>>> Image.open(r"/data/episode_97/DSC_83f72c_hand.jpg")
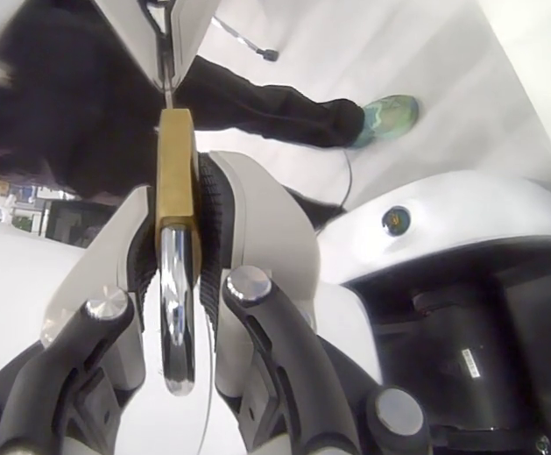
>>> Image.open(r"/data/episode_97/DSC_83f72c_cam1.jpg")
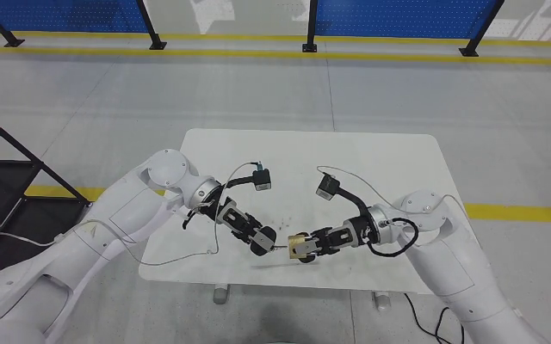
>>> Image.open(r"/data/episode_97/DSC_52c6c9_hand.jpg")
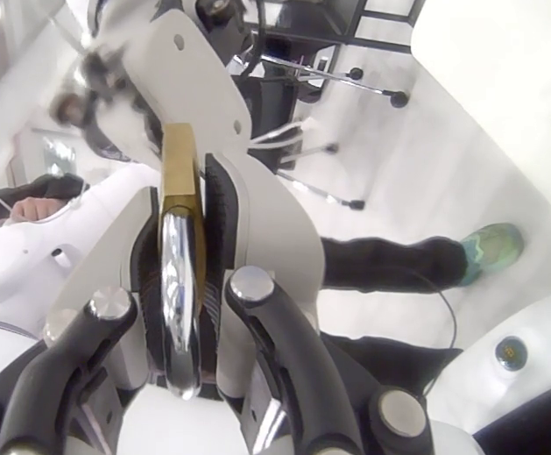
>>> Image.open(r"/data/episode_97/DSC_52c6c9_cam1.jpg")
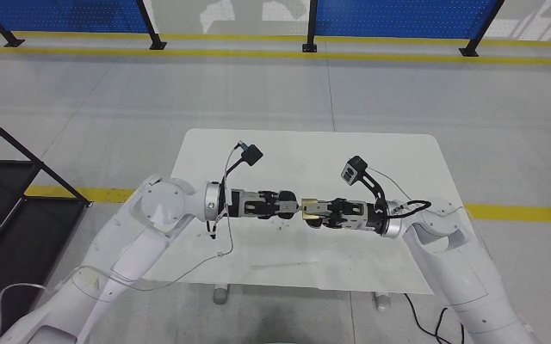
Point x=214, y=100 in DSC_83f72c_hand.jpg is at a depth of 100.2 cm.
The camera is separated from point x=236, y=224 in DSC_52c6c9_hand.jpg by 10.3 cm.
